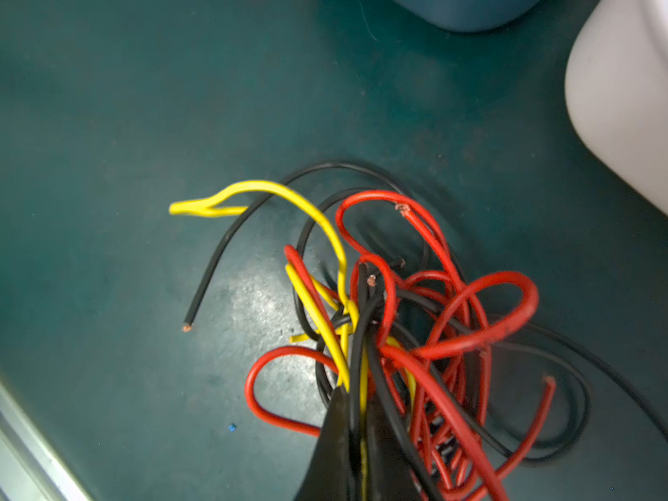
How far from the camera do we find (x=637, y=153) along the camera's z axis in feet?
0.316

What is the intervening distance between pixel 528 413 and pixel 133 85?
0.265 meters

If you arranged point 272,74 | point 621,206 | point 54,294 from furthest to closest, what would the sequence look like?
point 54,294 → point 272,74 → point 621,206

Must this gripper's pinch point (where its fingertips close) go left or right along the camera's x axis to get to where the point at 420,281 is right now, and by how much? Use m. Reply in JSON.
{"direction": "right", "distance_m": 0.035}

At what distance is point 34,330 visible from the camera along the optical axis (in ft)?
0.618

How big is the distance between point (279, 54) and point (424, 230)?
12.0cm

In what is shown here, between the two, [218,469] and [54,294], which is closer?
[218,469]

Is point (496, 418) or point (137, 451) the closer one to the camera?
point (496, 418)

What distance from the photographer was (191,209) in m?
0.158

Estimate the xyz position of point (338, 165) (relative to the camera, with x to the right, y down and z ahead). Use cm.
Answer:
(0.3, -4.0, 14.2)

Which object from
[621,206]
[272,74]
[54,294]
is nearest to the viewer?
[621,206]

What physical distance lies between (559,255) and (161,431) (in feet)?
0.724

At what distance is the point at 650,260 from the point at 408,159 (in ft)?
0.370

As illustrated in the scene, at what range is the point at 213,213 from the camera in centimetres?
15.6

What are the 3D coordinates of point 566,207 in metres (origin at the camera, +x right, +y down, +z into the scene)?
(0.105, -0.018, 0.118)

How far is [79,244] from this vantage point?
0.181m

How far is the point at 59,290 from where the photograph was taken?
18.4 centimetres

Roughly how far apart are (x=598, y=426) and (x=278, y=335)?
0.150 m

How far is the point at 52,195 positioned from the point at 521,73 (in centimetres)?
27.1

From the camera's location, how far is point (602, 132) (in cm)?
10.4

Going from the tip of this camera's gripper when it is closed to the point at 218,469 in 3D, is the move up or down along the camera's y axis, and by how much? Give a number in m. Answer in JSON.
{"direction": "down", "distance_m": 0.060}

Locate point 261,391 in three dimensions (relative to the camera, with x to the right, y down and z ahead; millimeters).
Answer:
(-36, 68, 152)

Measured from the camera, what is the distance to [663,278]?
0.109 m

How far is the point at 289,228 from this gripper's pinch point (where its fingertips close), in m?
0.085

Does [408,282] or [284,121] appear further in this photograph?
[284,121]

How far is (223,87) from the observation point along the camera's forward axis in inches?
6.29

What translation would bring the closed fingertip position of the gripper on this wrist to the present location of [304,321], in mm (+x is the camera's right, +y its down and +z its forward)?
(-21, -16, 40)
